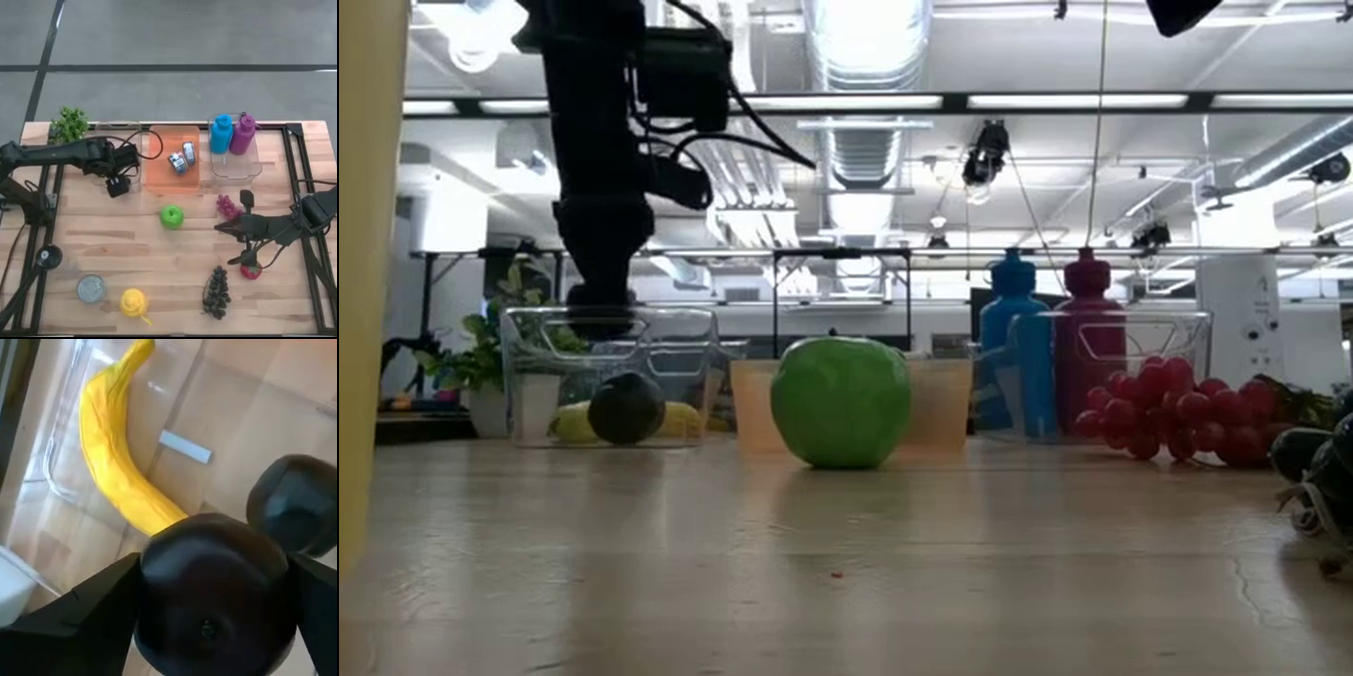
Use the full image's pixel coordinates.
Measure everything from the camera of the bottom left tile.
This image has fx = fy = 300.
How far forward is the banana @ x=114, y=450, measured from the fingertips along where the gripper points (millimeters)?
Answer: 107 mm
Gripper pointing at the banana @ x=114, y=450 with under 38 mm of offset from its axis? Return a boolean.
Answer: false
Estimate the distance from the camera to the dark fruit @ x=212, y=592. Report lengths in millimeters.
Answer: 85 mm
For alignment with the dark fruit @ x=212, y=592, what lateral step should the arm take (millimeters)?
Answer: left: 3 mm
